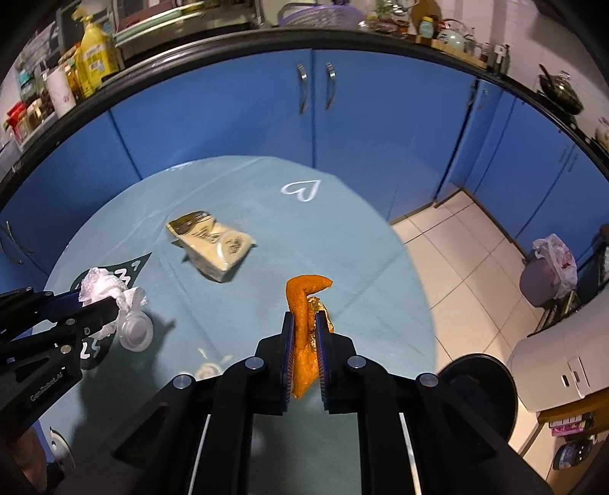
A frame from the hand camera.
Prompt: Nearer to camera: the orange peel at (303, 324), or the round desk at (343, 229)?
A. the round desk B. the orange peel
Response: B.

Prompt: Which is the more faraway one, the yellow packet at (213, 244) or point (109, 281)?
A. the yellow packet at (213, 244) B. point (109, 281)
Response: A.

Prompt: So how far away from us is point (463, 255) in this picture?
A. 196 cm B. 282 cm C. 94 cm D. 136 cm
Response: C.

